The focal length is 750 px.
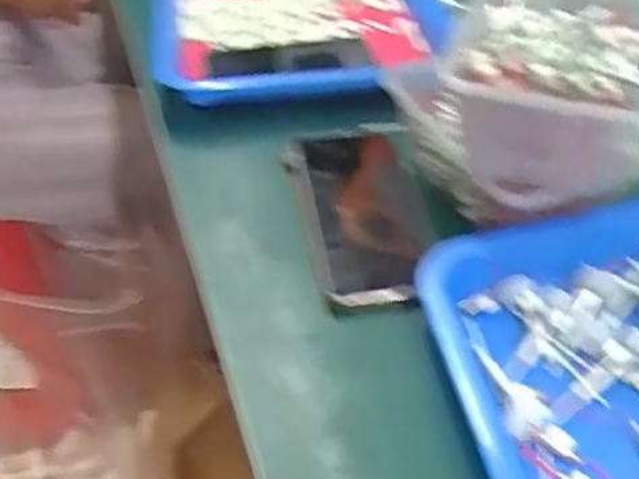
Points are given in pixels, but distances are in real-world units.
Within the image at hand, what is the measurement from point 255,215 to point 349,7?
31.5cm

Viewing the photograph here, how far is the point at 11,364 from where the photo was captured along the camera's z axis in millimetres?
853

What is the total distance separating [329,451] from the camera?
37.8 cm

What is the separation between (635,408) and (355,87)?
1.086 ft

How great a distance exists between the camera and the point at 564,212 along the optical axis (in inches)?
17.77

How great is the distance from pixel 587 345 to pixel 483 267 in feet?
0.249

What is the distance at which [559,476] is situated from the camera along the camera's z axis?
1.163 feet

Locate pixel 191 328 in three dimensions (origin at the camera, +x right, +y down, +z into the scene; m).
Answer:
(-0.170, 0.118, 1.022)

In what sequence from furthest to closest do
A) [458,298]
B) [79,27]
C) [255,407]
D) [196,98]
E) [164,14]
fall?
1. [79,27]
2. [164,14]
3. [196,98]
4. [458,298]
5. [255,407]

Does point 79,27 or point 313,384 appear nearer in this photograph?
point 313,384

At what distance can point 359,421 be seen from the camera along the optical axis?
0.382m

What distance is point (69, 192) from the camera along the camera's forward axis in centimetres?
89.5

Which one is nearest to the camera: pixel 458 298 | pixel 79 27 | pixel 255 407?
pixel 255 407

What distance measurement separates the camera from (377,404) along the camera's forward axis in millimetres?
385

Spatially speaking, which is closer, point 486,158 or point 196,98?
point 486,158

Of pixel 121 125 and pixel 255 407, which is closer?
pixel 255 407

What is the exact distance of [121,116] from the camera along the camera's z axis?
90.2 cm

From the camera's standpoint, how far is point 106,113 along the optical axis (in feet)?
2.912

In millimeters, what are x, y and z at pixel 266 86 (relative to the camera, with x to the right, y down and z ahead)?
(-42, -121, 595)

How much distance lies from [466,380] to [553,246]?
0.118 meters

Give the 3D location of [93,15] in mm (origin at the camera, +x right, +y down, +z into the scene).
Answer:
(-256, -255, 864)

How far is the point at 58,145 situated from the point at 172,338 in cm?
31.0
